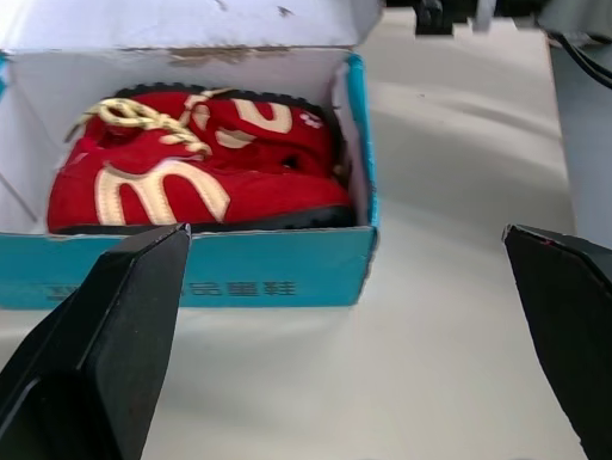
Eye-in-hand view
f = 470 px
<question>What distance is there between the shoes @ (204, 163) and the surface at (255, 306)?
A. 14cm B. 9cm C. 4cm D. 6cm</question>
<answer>B</answer>
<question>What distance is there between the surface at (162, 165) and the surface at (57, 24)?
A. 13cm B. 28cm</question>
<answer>A</answer>
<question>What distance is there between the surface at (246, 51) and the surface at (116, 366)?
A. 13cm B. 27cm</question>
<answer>B</answer>
